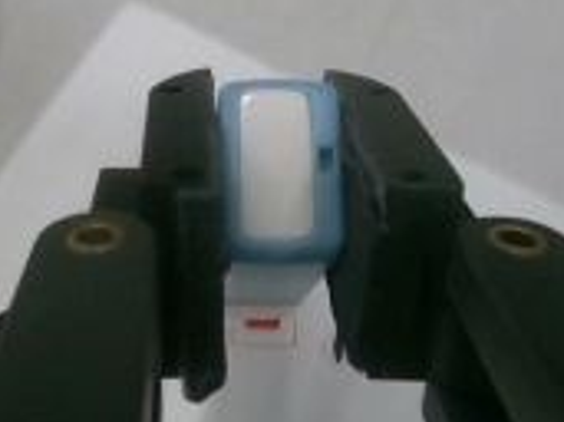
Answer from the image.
Input: Of the point at (427, 67) and the point at (407, 265), which is a longer way from the camera?
Output: the point at (427, 67)
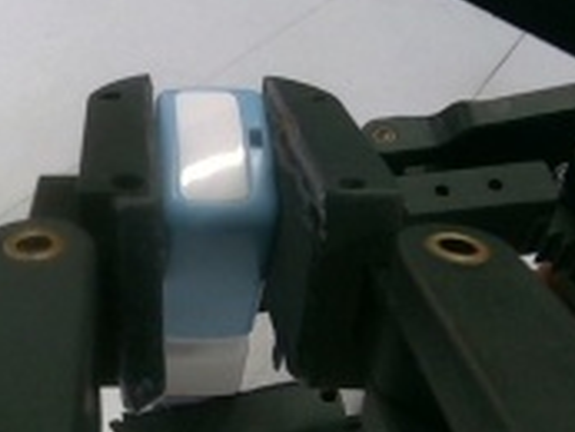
Input: Of the point at (377, 68) and the point at (400, 413), which is a longer way from the camera?
Output: the point at (377, 68)
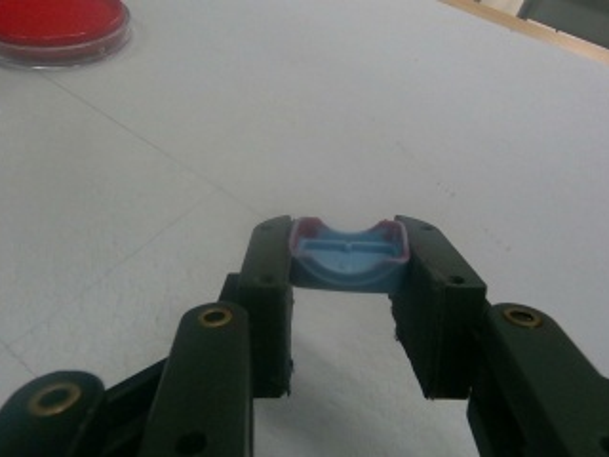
Input: Of the point at (413, 113) and the point at (558, 303), which is a longer way from the camera?
Output: the point at (413, 113)
